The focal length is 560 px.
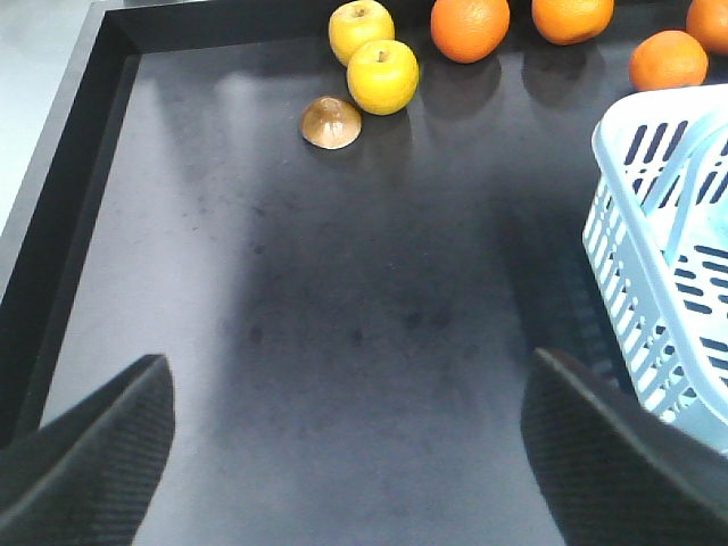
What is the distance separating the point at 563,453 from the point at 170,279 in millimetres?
487

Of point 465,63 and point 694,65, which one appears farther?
point 465,63

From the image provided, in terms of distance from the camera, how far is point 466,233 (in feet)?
1.806

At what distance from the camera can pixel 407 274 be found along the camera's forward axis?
1.735 feet

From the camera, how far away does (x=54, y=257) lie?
1.793ft

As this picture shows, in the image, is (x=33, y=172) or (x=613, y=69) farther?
(x=613, y=69)

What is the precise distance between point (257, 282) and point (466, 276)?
0.196 metres

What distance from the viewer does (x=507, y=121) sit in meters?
0.632

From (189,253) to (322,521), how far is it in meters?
0.280

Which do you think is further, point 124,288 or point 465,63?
point 465,63

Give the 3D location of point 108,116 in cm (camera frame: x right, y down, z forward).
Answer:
(-28.1, -16.1, 67.1)

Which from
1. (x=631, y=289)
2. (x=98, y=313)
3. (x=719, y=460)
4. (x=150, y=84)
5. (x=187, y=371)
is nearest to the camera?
(x=719, y=460)

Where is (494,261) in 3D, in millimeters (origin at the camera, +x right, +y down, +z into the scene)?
(137, 7, 530)

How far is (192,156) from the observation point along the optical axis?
636 mm

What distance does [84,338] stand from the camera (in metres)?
0.515

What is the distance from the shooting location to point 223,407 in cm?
46.6

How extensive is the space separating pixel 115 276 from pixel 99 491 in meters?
0.499

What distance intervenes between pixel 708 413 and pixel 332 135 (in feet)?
1.407

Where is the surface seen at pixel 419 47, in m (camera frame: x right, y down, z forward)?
(0.090, -0.260, 0.715)

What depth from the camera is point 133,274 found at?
1.806 ft

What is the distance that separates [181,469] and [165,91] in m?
0.458

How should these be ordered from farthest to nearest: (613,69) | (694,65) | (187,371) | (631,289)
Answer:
(613,69)
(694,65)
(187,371)
(631,289)

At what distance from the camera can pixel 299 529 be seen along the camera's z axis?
0.411 metres
